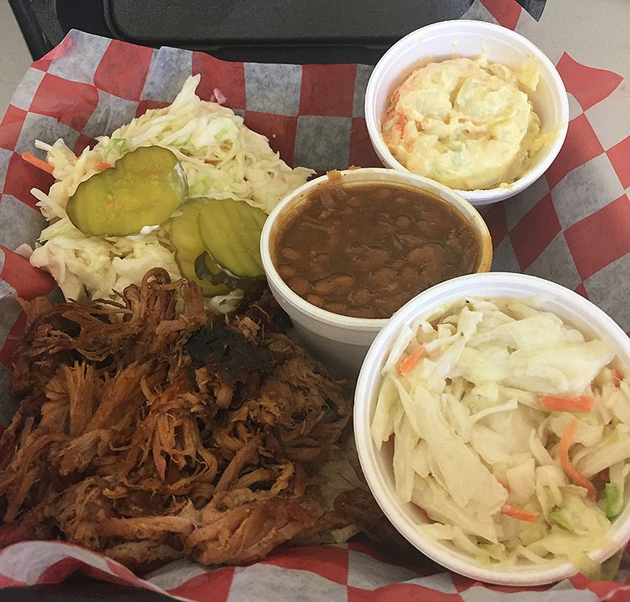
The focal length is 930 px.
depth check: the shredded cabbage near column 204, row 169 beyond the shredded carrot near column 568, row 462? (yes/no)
Yes

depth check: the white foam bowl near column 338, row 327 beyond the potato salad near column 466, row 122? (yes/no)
No

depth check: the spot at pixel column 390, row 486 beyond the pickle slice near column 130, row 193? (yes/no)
No

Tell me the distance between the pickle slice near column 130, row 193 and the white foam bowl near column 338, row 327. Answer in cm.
11.4 cm

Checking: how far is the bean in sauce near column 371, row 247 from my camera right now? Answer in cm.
35.1 cm

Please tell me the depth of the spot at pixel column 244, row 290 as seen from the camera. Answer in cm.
38.7 cm

